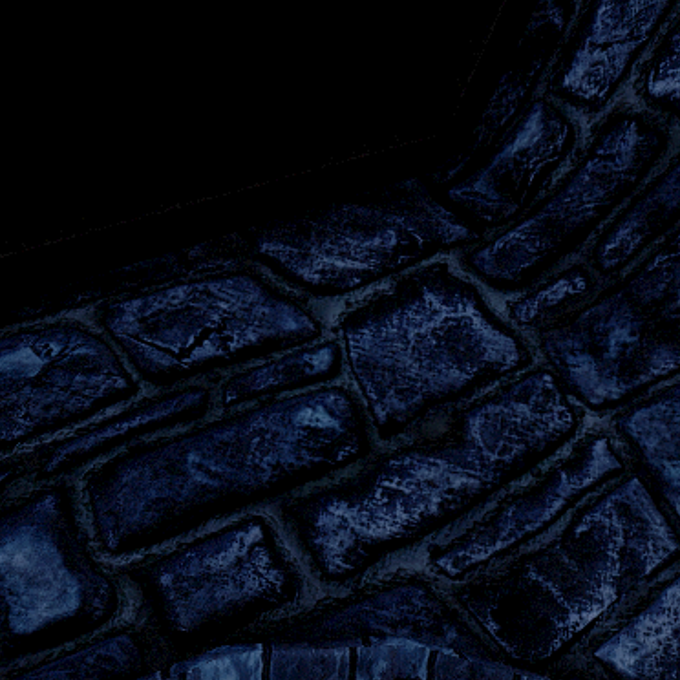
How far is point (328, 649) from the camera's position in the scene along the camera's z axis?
5.17 feet

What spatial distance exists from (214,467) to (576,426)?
1464mm

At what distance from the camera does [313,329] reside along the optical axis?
2425mm

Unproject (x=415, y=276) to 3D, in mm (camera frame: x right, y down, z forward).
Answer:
(324, -270, 2778)

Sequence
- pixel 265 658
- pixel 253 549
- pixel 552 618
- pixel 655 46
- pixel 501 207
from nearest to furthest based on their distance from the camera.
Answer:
pixel 265 658 < pixel 253 549 < pixel 552 618 < pixel 655 46 < pixel 501 207

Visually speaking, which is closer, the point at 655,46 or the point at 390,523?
the point at 390,523

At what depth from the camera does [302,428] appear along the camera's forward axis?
6.95 feet

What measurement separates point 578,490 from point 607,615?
45 centimetres

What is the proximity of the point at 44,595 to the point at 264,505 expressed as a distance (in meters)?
0.72

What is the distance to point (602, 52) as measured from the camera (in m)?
2.77

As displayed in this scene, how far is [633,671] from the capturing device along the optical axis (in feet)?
6.19

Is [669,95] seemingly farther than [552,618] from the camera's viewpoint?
Yes

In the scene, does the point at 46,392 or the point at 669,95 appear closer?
the point at 46,392

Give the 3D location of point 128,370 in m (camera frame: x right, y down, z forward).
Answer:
(-0.79, 0.12, 2.07)

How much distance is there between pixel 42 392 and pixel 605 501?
6.86 feet

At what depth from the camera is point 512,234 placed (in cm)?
306

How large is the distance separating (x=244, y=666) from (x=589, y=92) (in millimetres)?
2727

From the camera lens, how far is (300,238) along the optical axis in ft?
9.01

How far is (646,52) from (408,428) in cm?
178

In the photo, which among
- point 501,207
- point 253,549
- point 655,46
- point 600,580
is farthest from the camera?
point 501,207

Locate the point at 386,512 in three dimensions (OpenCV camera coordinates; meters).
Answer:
(0.15, 0.60, 2.00)

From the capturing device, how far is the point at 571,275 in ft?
9.63

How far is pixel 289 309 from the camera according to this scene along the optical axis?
96.9 inches
